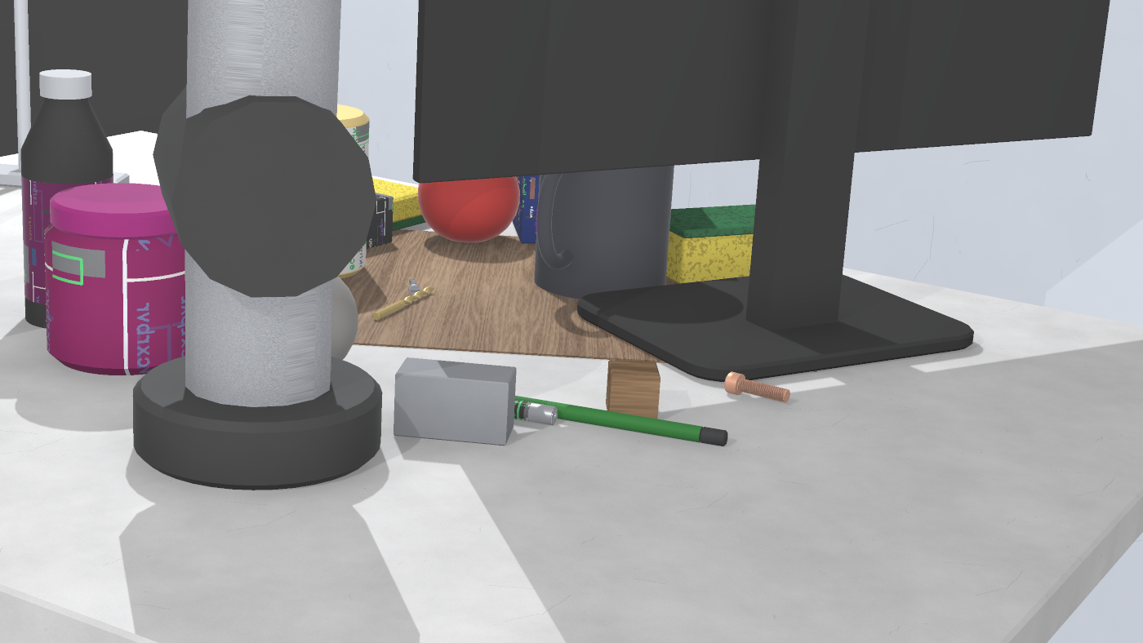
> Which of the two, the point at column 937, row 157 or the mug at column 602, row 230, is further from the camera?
The point at column 937, row 157.
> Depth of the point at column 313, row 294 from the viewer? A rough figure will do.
922 millimetres.
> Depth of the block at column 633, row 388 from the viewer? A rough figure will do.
1032 millimetres.
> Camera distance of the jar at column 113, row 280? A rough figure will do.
1042 millimetres.
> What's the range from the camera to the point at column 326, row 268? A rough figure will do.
896 millimetres.
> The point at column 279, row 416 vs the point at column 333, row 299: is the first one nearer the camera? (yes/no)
Yes.
